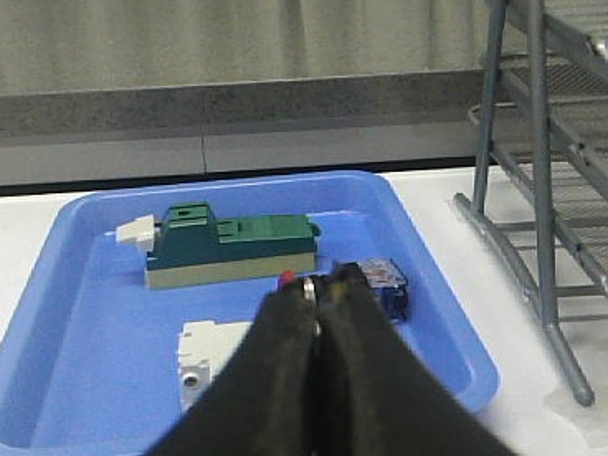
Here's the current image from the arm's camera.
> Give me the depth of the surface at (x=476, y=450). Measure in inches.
3.1 inches
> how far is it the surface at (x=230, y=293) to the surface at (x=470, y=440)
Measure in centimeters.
49.0 centimeters
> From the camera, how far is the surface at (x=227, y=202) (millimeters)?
669 millimeters
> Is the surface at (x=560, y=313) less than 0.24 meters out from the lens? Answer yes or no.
no
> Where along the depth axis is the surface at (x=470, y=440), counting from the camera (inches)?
3.1 inches
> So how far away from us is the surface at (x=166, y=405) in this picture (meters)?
0.456 meters
